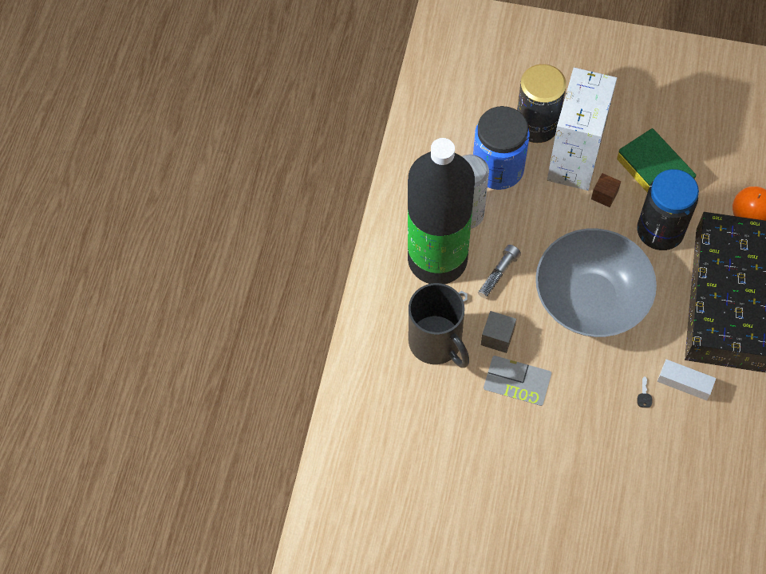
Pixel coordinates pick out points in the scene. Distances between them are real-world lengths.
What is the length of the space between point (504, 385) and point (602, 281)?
0.216m

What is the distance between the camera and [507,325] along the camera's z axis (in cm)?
192.0

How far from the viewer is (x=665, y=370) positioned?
190.4 centimetres

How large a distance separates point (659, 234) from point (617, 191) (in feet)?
0.362

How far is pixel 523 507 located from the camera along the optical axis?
1849mm

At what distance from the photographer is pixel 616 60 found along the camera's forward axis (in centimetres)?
215.2

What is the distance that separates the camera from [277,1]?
3.186 meters

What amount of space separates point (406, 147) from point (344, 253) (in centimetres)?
83.5

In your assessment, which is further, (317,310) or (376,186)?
(317,310)

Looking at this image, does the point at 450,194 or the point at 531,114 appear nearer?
the point at 450,194

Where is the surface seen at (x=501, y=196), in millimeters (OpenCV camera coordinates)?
(177, -135, 2052)

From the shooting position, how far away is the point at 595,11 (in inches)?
124.42

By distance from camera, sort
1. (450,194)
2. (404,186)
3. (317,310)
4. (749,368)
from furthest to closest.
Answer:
(317,310)
(404,186)
(749,368)
(450,194)

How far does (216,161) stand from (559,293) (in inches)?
48.62

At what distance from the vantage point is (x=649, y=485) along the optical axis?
1859 mm

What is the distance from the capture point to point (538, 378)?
1.926 m

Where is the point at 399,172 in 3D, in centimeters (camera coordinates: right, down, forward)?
(2.5, -17.3, 207.2)
